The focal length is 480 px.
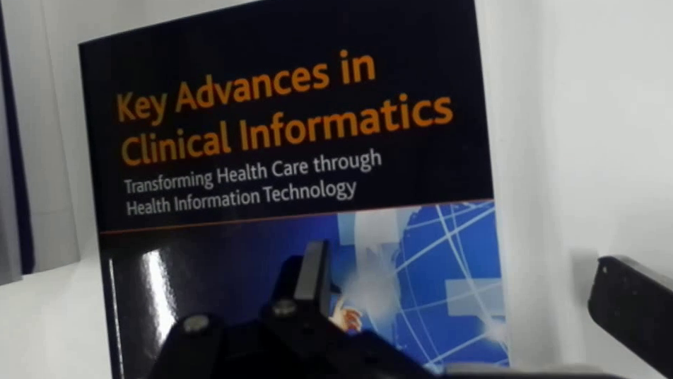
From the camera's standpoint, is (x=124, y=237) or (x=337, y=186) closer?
(x=337, y=186)

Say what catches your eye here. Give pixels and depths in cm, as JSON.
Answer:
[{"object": "paperback", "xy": [293, 177], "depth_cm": 16.6}]

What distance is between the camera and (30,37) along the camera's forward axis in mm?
215

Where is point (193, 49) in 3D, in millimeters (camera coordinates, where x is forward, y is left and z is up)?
(178, 51, 50)

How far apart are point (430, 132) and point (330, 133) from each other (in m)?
0.033

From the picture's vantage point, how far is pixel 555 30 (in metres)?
0.147

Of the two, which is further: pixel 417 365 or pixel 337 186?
pixel 337 186

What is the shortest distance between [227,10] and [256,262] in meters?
0.088

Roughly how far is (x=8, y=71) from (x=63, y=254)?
3.03 inches

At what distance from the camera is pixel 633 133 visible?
0.460 ft

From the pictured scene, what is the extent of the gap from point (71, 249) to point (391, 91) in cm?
15.5

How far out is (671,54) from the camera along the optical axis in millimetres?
136

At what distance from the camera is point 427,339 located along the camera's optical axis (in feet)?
0.495

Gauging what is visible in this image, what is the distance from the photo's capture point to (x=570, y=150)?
0.146 m

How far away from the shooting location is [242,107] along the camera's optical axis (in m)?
0.171

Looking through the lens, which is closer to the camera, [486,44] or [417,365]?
[417,365]

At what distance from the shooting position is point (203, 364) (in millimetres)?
96

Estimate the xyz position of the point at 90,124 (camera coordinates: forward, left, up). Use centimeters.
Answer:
(19.5, 9.5, 2.5)
